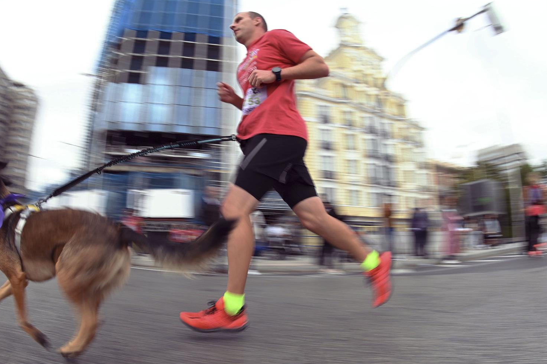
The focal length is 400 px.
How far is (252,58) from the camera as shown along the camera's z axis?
108 inches

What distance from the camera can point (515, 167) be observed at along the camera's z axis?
20715mm

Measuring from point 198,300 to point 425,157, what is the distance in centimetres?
1361

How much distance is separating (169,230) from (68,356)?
37.2ft

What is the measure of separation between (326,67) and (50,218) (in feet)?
6.13

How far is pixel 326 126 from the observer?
78.2 ft

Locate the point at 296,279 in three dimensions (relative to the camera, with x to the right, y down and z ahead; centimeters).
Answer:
(37, 161, 663)

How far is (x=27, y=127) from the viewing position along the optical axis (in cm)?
339

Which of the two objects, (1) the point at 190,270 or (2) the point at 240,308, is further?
(2) the point at 240,308

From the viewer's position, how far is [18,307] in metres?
1.92

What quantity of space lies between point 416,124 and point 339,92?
682 centimetres

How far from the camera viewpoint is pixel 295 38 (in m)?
2.68

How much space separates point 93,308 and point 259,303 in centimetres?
206

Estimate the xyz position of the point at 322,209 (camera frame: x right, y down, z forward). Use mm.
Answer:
(304, 173, 2573)

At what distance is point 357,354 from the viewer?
6.55 ft

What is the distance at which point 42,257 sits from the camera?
2017 millimetres

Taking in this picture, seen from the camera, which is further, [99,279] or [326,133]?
[326,133]

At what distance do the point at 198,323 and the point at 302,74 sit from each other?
5.34 ft

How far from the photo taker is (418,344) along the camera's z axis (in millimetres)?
2223

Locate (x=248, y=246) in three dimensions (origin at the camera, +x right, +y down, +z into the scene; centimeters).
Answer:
(-16, 39, 243)

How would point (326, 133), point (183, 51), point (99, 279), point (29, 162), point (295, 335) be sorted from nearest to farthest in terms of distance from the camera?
1. point (99, 279)
2. point (295, 335)
3. point (29, 162)
4. point (326, 133)
5. point (183, 51)

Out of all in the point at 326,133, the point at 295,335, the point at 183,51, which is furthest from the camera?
the point at 183,51

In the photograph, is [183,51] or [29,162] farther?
[183,51]
